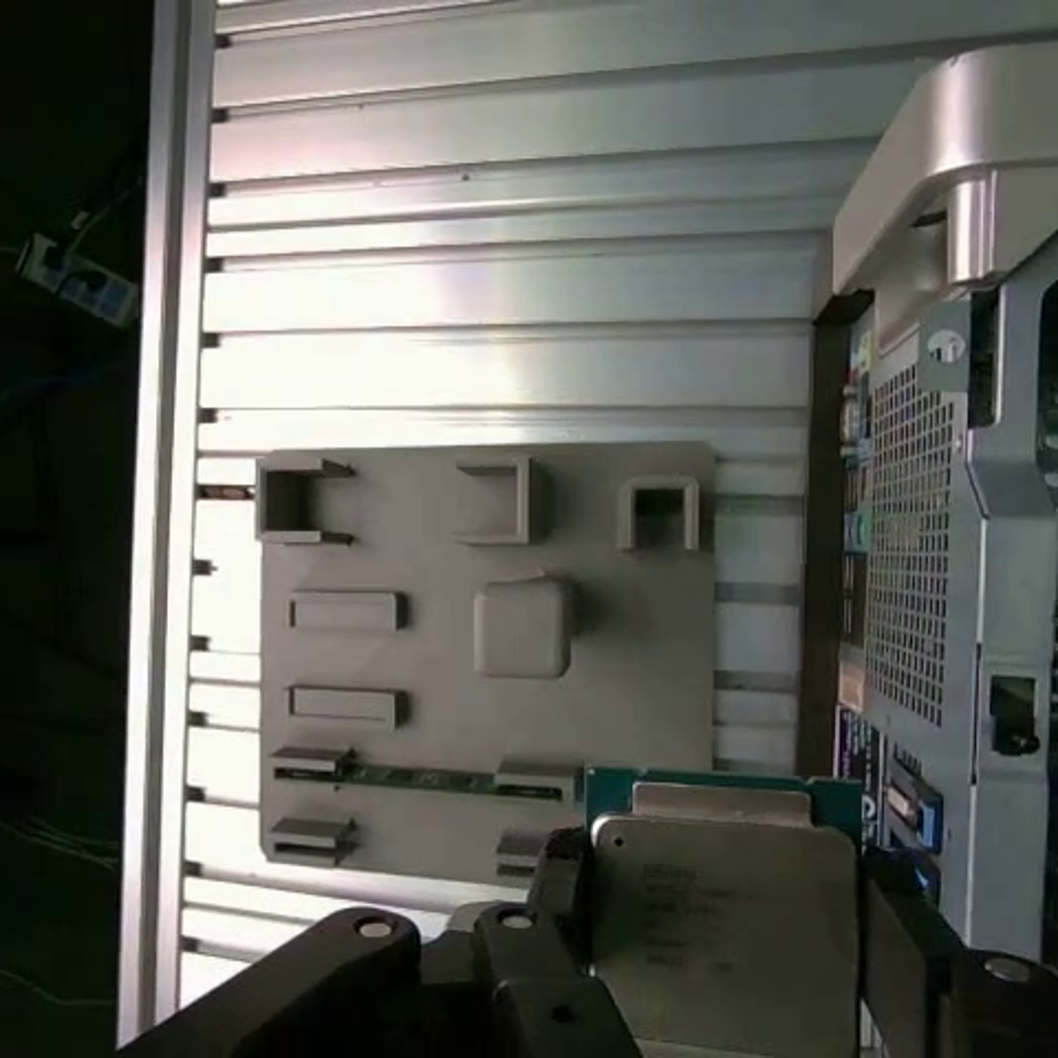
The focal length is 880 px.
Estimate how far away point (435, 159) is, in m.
0.421
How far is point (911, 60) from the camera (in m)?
0.367
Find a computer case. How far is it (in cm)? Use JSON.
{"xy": [918, 552], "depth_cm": 26.4}
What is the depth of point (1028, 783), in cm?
21.3
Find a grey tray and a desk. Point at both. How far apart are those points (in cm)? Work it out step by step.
Grey tray: at (422, 552), depth ≈ 41.2 cm
Desk: at (488, 287), depth ≈ 41.4 cm
Offset in the image plane ≈ 12.9 cm
Depth offset = 41.4 − 41.2 = 0.2 cm
Total distance = √(offset in the image plane² + depth offset²) = √(12.9² + 0.2²) = 12.9 cm
